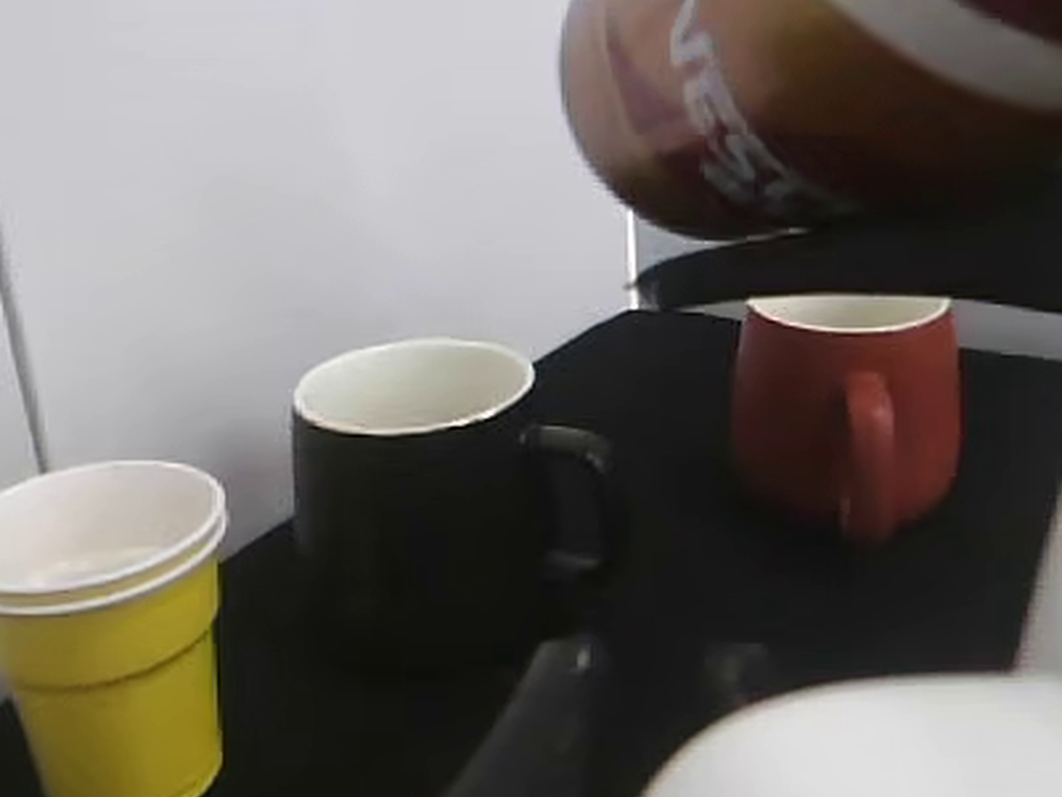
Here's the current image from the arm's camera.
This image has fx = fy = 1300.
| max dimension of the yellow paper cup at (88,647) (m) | 0.10 |
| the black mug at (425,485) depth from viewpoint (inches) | 16 |
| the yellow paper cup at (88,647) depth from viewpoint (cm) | 34 |
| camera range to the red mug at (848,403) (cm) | 48 |
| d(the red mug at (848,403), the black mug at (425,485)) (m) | 0.16 |
